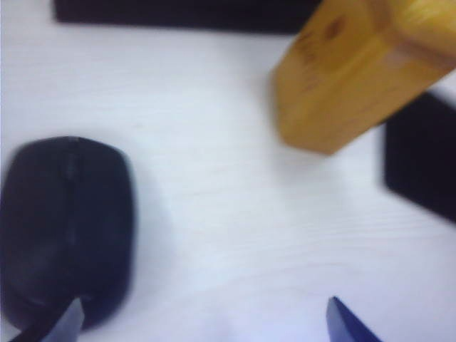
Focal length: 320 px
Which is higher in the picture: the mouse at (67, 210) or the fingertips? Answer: The mouse at (67, 210) is higher in the picture.
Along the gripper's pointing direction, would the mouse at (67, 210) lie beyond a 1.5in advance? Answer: Yes.
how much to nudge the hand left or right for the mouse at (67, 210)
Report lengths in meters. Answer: Maybe 0.067m to the left.
